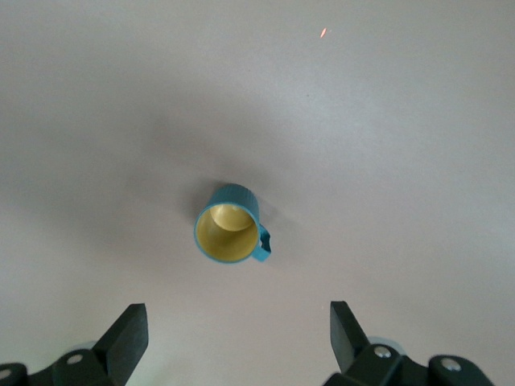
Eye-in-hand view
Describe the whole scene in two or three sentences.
A blue mug with a yellow inside sits near the middle of a plain, pale surface, casting a soft shadow. Two black gripper fingers reach in from the bottom corners. A tiny reddish mark is visible near the top of the picture.
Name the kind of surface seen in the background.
A plain, pale grey surface
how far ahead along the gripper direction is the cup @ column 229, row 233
around 30.0 cm
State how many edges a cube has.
A cube has twelve edges.
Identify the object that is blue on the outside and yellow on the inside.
It is a mug with a handle.
